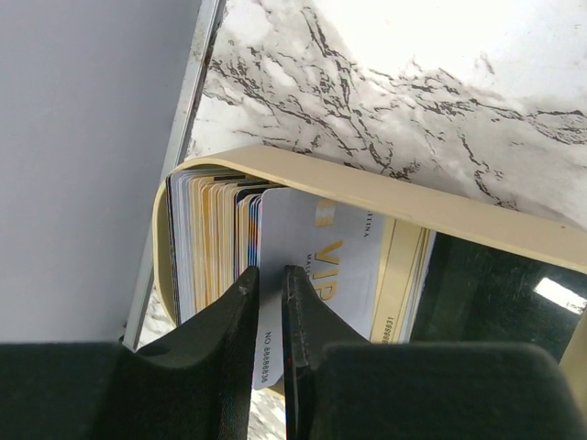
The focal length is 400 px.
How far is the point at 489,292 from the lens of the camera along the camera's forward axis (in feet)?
0.499

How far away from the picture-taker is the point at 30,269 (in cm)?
21.9

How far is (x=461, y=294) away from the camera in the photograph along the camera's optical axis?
0.517ft

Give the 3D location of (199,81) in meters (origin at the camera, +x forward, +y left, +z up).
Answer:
(0.204, 0.048, 0.071)

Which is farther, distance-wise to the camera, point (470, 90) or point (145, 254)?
point (145, 254)

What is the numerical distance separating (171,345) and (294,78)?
13.0cm

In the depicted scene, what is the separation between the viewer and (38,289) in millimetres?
233

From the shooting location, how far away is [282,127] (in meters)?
0.181

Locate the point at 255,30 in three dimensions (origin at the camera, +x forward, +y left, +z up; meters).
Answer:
(0.172, 0.017, 0.082)

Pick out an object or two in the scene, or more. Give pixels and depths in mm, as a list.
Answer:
- white VIP credit card (330, 247): 156 mm
- tan oval tray (449, 215): 127 mm

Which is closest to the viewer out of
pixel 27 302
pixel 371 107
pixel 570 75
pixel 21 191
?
pixel 570 75

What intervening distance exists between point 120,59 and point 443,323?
192mm

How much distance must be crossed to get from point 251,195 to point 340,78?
62 millimetres

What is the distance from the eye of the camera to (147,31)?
0.195 m

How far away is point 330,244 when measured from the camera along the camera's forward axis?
0.156 metres

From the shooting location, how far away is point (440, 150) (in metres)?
0.153

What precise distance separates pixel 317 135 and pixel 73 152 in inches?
4.91

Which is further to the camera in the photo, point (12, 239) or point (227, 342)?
point (12, 239)
